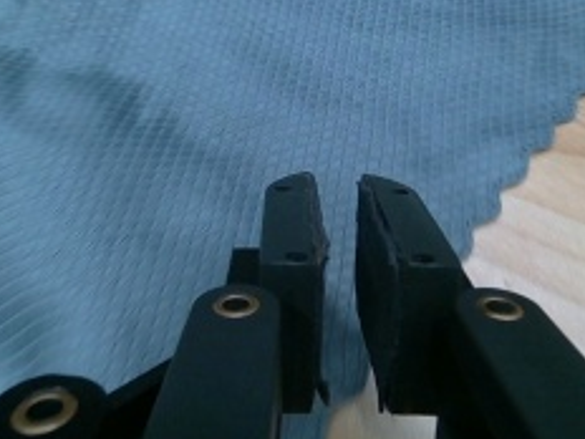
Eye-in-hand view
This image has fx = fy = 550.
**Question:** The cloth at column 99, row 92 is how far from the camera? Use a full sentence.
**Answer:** Seen from the camera, the cloth at column 99, row 92 lies at a depth of 0.135 m.

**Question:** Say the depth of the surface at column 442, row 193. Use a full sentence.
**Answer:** From the viewpoint of this photo, the surface at column 442, row 193 is 0.134 m away.

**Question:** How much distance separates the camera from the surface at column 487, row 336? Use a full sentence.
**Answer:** Relative to the camera, the surface at column 487, row 336 sits at a depth of 0.066 m.

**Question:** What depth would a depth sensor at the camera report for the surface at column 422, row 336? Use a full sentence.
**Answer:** Relative to the camera, the surface at column 422, row 336 sits at a depth of 0.076 m.

